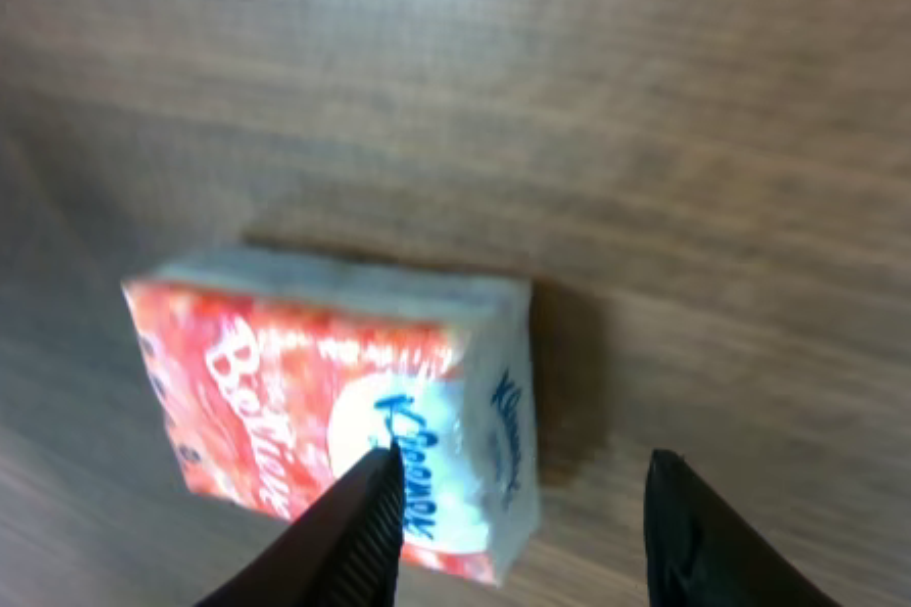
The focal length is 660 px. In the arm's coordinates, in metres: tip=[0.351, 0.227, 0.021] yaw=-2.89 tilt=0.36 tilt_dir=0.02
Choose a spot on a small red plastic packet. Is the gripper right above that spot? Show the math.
Small red plastic packet: at (321, 358)
Where the gripper would land: (582, 371)
Gap right in the image ~ -0.034 m
Gap up in the image ~ 0.011 m
Image right, in the arm's axes = (cos(yaw), sin(yaw)) = (cos(-2.89), sin(-2.89)) = (-0.969, -0.249)
Image up, in the arm's axes = (-sin(yaw), cos(yaw)) = (0.249, -0.969)
Move = gap right * image right + gap up * image up = -0.034 * (-0.969, -0.249) + 0.011 * (0.249, -0.969) = (0.036, -0.002) m
New position = tip + move = (0.351, 0.227) + (0.036, -0.002) = (0.387, 0.225) m
Distance to move = sqrt(0.036**2 + (-0.002)**2) = 0.036 m
Lined up (within 0.02 m)? 0.036 >= 0.02, so no
